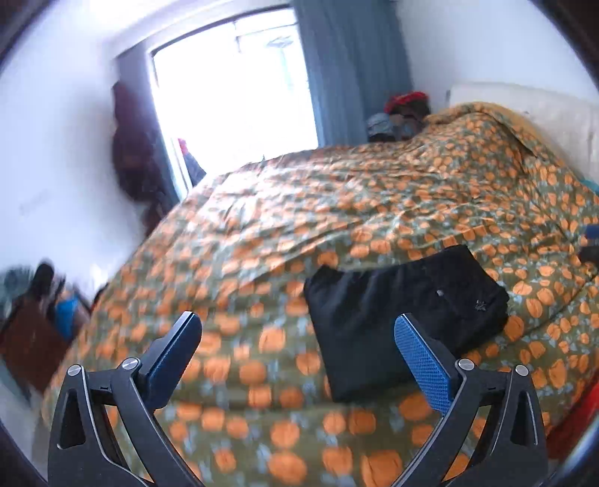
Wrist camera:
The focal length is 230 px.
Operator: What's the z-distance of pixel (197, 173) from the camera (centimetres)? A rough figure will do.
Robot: 298 centimeters
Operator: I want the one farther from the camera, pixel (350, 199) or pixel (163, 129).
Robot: Pixel (163, 129)
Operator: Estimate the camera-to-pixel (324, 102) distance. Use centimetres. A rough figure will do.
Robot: 195 centimeters
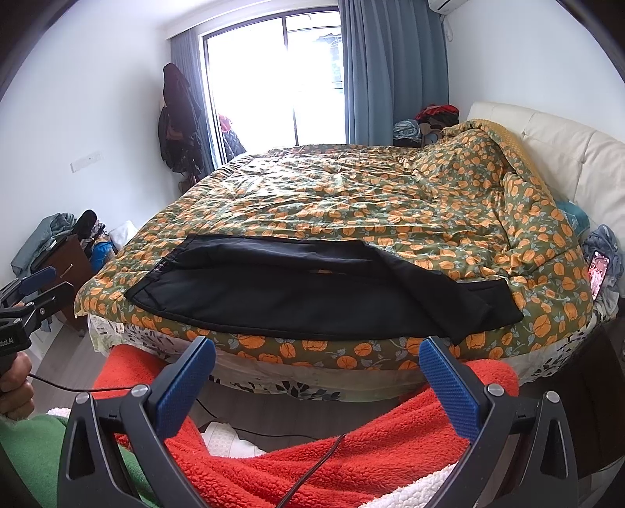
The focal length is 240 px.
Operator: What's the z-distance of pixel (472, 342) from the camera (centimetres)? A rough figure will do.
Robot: 38 centimeters
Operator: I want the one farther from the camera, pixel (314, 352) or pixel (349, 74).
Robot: Pixel (349, 74)
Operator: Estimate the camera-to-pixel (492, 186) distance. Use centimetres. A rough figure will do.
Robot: 84 centimeters
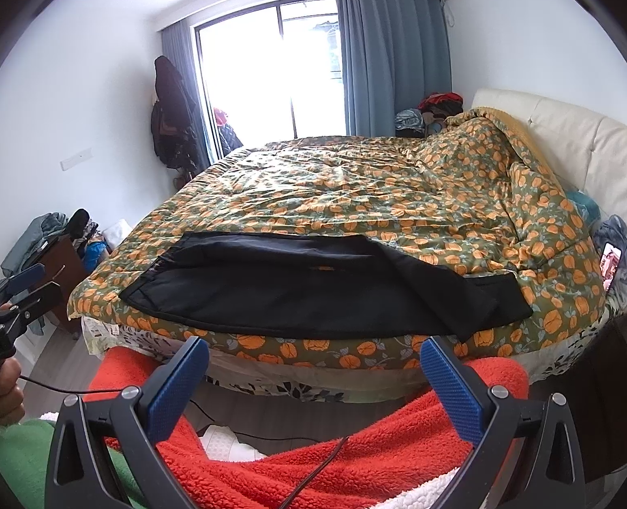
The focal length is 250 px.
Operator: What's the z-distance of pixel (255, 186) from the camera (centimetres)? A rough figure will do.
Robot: 112 centimeters
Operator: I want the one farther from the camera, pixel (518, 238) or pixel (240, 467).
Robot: Pixel (518, 238)
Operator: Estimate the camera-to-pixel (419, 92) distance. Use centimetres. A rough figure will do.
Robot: 211 centimeters
